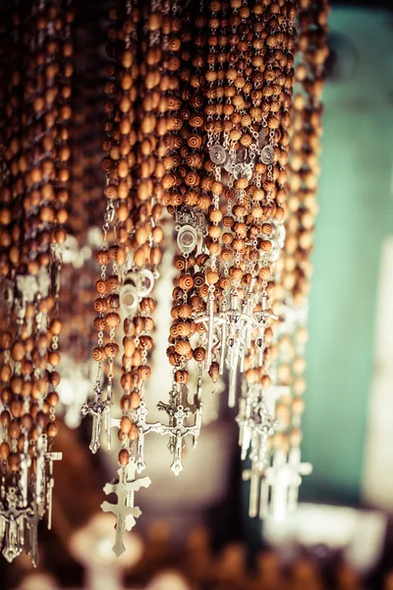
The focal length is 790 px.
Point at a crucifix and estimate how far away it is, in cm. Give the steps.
Position in the image: (124, 502)
Endpoints: (117, 556), (131, 462)
Size in pixels = √((131 − 117)² + (556 − 462)²) = 95 px
Actual size ≈ 4.4 cm
Distance from the camera = focal length × actual size / size in pixels = 790 × 4.4 / 95 = 36.6 cm
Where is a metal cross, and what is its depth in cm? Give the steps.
Position in the image: (43, 478)
Endpoints: (45, 435), (48, 527)
Size in pixels = √((48 − 45)² + (527 − 435)²) = 92 px
Actual size ≈ 4.3 cm
Distance from the camera = focal length × actual size / size in pixels = 790 × 4.3 / 92 = 36.9 cm
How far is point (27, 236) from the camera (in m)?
0.361
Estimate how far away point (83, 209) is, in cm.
45.2
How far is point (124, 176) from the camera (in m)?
0.344
